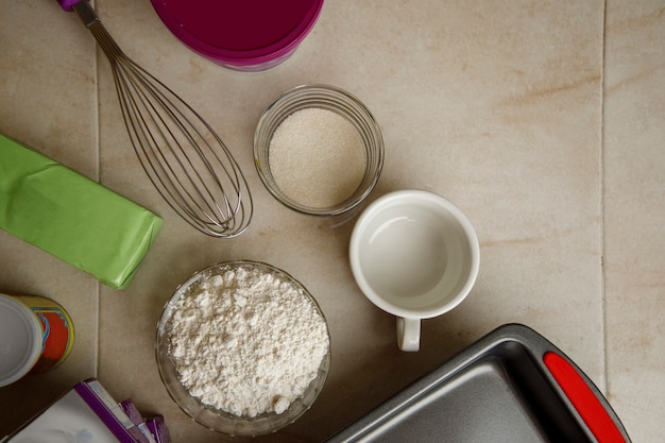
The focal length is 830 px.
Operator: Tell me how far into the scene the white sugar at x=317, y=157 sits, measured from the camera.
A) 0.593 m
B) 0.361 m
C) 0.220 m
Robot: A) 0.593 m
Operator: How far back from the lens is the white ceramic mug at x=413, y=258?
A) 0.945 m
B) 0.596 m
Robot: B) 0.596 m
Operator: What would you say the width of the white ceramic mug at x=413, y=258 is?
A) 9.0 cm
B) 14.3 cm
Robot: A) 9.0 cm
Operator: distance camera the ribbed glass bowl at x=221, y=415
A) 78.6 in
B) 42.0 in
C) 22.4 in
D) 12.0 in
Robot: C) 22.4 in
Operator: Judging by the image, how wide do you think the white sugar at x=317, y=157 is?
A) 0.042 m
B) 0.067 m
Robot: B) 0.067 m
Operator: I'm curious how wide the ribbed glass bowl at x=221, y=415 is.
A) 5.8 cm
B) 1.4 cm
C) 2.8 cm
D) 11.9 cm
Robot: D) 11.9 cm
